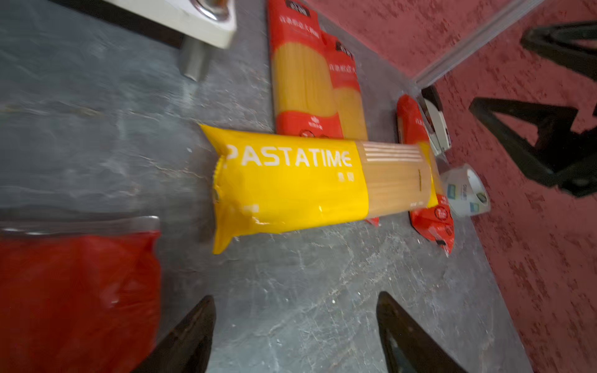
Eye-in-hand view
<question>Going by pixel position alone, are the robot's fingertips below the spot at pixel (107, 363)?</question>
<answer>No.</answer>
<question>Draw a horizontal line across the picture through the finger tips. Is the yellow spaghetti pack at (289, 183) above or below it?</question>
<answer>The yellow spaghetti pack at (289, 183) appears above the finger tips in the picture.</answer>
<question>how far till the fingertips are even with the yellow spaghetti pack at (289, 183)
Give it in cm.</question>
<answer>9.0 centimeters.</answer>
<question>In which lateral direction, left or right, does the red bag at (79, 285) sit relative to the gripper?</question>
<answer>My answer: left.</answer>
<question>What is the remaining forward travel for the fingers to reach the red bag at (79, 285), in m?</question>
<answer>0.005 meters along the approach axis.</answer>
